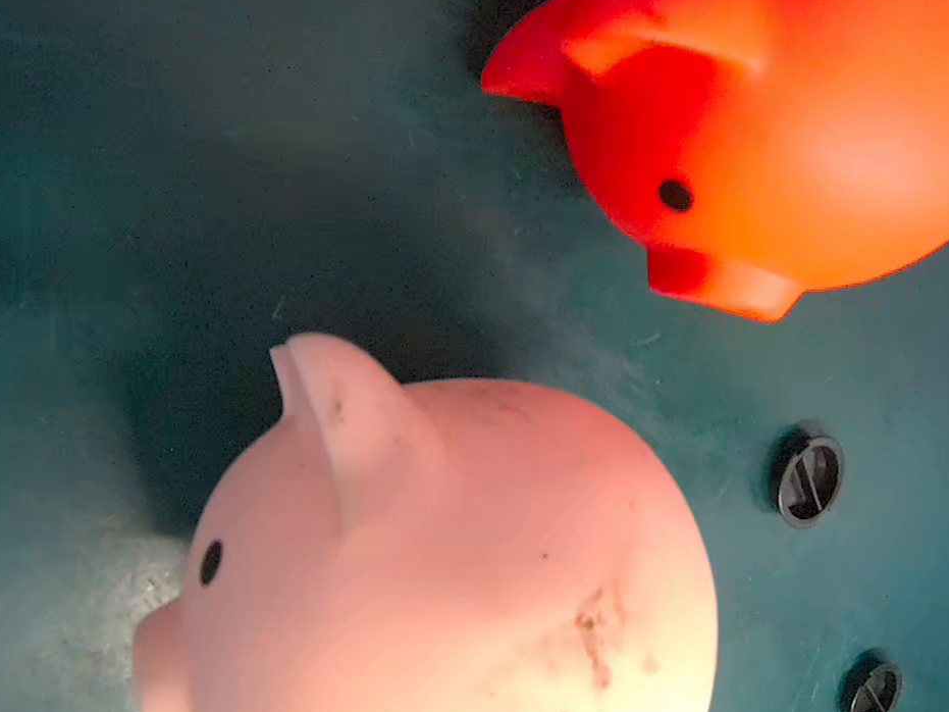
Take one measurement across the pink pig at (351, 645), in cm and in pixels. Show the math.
Physical span ≈ 11.0 cm
Edges: (138, 626), (713, 678)
Span in the image = sqrt((713 - 138)^2 + (678 - 626)^2) = 577 px
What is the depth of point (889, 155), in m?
0.119
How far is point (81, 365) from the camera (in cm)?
15.6
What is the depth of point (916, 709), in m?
0.358
